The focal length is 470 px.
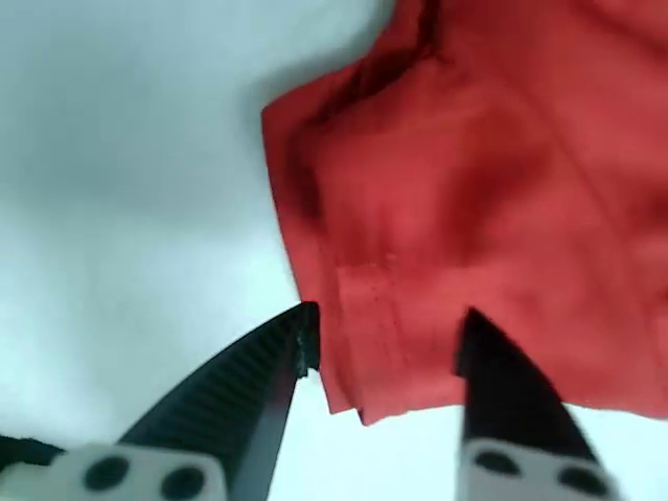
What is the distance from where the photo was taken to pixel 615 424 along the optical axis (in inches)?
6.89

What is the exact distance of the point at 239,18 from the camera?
0.124 meters

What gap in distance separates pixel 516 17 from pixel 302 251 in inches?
3.37

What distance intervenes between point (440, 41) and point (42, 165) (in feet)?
0.390

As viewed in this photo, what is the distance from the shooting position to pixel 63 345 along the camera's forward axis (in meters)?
0.169

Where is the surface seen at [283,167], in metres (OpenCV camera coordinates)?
(-0.015, -0.024, 0.137)

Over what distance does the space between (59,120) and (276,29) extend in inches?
2.66

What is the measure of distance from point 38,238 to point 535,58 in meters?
0.155

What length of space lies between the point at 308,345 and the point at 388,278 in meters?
0.034

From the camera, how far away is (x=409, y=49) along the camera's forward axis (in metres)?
0.123

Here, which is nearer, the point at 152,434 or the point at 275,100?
the point at 152,434

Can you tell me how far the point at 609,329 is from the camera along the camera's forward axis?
5.95 inches

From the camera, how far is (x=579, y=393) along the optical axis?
0.162 metres

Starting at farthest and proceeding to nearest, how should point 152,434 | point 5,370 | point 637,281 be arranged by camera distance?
point 5,370 > point 637,281 > point 152,434

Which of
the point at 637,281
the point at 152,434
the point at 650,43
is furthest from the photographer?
the point at 637,281

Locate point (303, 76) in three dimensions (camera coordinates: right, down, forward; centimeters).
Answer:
(-0.8, -4.7, 12.9)

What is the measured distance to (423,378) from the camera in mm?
158

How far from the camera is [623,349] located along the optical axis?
0.503 feet

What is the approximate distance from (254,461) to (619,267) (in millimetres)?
121

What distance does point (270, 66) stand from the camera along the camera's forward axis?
129 mm

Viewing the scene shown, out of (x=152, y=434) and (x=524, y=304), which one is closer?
(x=152, y=434)

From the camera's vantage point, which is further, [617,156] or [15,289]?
[15,289]

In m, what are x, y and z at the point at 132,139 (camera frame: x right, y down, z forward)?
(-0.058, -0.032, 0.138)
